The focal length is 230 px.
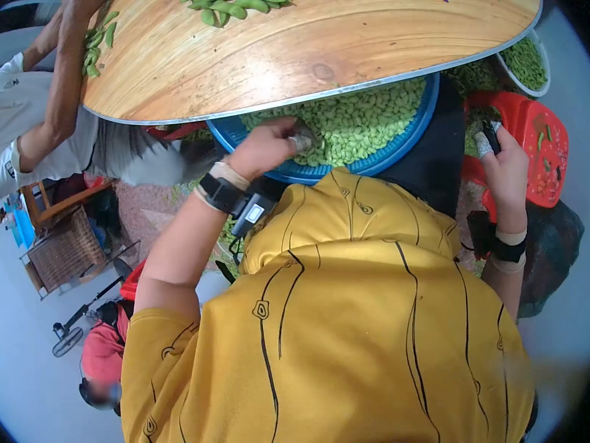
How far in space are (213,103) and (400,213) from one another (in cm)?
24.0

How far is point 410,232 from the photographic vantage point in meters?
0.231

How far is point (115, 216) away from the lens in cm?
148.4

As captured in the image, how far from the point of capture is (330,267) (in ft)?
0.640

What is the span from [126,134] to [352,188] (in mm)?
611

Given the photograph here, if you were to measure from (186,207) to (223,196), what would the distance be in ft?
0.162

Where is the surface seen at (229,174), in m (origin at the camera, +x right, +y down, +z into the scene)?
(-0.081, -0.058, 0.269)

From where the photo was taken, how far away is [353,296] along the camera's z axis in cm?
15.6

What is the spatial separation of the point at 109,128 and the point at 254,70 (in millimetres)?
586

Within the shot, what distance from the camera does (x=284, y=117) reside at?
0.298 meters

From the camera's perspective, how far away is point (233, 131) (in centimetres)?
39.0

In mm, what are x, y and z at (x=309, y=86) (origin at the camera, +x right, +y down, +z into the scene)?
(16, -125, 184)

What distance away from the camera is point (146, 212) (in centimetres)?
136.1

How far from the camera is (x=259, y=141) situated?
0.282 meters

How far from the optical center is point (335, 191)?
0.945 ft

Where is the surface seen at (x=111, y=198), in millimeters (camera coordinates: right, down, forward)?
(-1505, -176, 1411)
